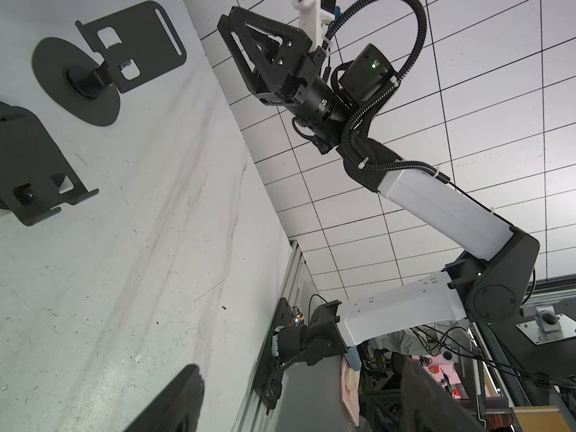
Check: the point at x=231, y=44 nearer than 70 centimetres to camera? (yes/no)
yes

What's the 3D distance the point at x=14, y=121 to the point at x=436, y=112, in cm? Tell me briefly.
Measured point to point, the point at x=14, y=121 and the point at x=436, y=112 are 64.2 centimetres apart.

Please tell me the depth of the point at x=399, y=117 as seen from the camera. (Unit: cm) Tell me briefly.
Measured from the camera, the point at x=399, y=117 is 57.5 centimetres away.

